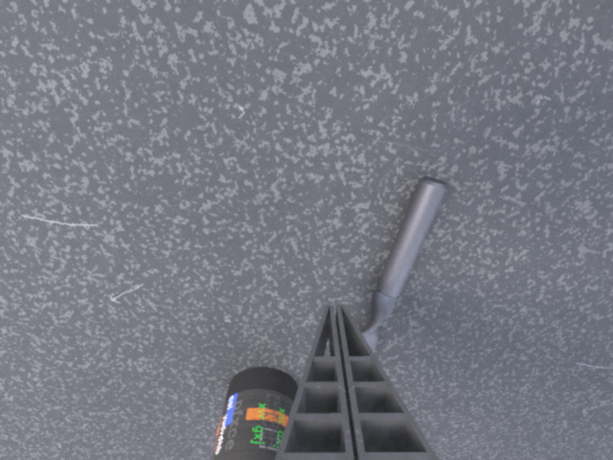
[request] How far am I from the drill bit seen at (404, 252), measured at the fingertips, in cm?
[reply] About 4.5 centimeters
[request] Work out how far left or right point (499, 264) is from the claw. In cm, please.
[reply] 8.8 centimeters to the right
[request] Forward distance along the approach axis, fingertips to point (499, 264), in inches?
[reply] About 1.4 inches
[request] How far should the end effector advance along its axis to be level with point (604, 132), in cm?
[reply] About 3.7 centimeters
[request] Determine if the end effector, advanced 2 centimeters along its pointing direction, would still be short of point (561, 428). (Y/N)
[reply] Y
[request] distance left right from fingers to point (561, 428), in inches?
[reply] 7.0 inches to the right
